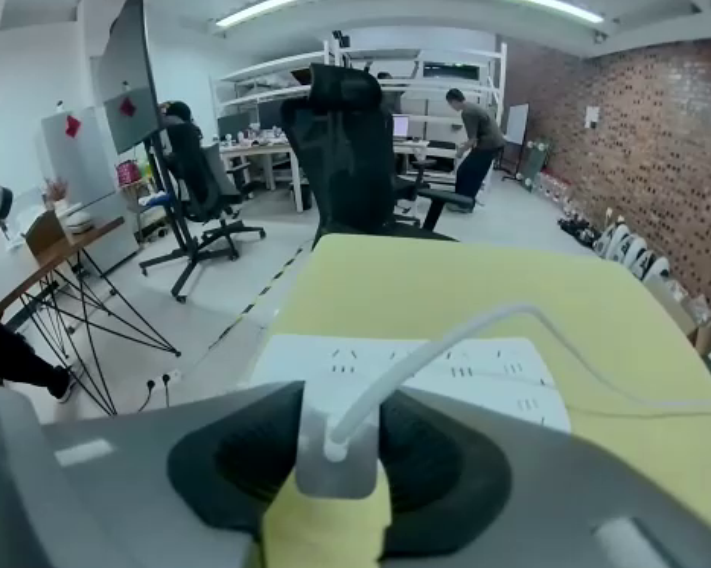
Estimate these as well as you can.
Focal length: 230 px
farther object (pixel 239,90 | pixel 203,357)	Pixel 239,90.
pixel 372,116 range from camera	32.3 inches.
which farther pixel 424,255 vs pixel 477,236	Pixel 477,236.
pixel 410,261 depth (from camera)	12.5 inches.
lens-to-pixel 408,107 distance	135.7 inches.
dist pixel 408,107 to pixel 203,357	183.1 inches.
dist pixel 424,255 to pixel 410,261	1.2 inches.
